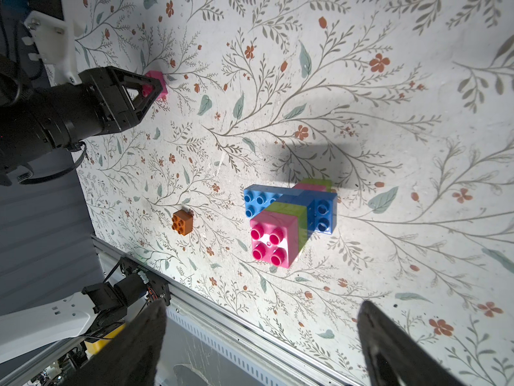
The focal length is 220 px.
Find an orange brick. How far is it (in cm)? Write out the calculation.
Pixel: (182, 222)
Opposite edges: (181, 234), (183, 209)
Size in pixels = sqrt((183 - 181)**2 + (234 - 209)**2) = 25 px
True size ~ 4.3 cm
Distance = focal length * true size / size in pixels = 220 * 4.3 / 25 = 37.8 cm
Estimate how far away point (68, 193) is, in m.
0.646
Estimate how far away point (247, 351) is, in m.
0.415
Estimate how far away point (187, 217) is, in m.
0.388
